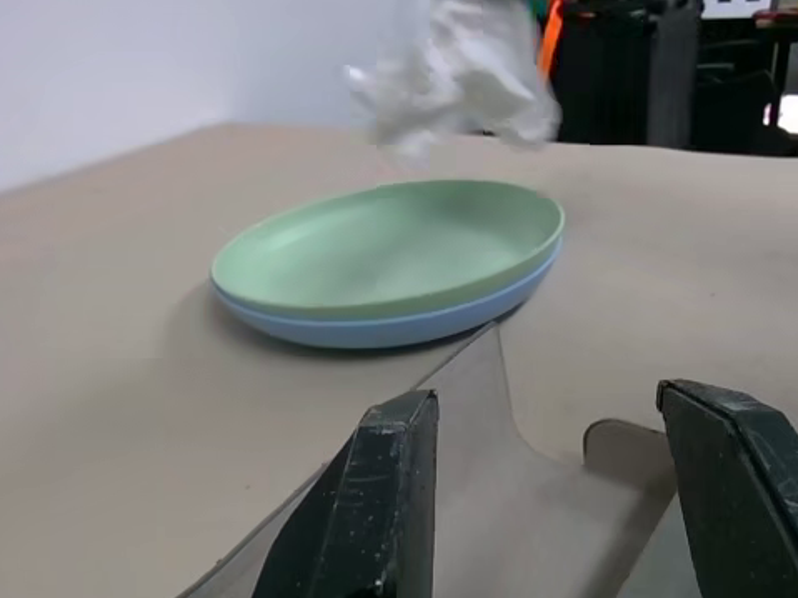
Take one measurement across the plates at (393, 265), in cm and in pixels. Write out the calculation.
True span ~ 16.8 cm
Endpoints: (216, 295), (561, 238)
Span in pixels = sqrt((561 - 216)**2 + (295 - 238)**2) = 350 px
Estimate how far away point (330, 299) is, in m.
0.339
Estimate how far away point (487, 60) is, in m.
0.274
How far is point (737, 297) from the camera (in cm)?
31.8
